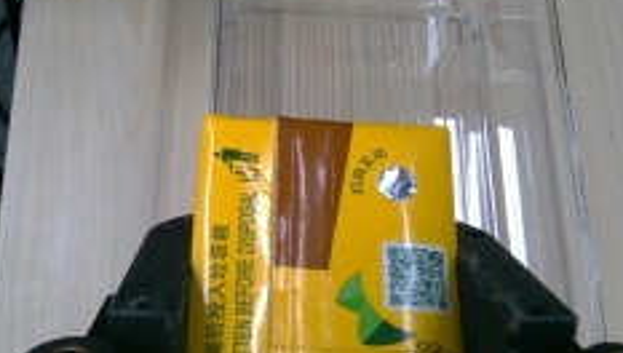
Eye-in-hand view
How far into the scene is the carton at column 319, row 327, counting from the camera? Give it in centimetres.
around 7.3 cm
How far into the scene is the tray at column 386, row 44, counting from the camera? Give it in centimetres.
around 35.8 cm
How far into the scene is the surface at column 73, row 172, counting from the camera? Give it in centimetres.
around 30.4 cm
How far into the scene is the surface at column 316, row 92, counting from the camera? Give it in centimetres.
around 34.0 cm
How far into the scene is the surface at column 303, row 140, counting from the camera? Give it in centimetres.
around 8.1 cm
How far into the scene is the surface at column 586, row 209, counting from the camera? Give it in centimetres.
around 32.9 cm
